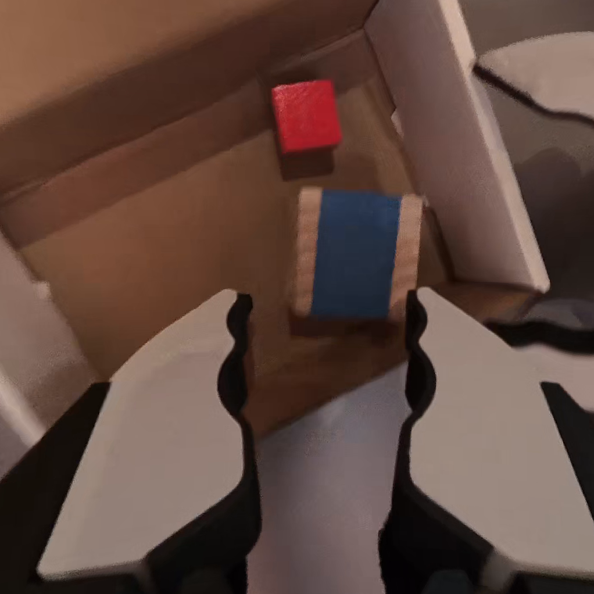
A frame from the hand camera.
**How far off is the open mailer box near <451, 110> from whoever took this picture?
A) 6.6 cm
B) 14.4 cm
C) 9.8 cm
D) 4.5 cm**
B) 14.4 cm

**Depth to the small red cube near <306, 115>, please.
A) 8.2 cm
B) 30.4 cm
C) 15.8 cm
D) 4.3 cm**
C) 15.8 cm

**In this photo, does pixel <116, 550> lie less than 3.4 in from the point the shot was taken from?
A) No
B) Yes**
B) Yes

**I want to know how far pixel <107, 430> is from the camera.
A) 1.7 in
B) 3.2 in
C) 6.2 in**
B) 3.2 in

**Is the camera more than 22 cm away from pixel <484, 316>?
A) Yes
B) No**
B) No

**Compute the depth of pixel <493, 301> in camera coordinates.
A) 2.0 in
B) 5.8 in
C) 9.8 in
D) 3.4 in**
B) 5.8 in

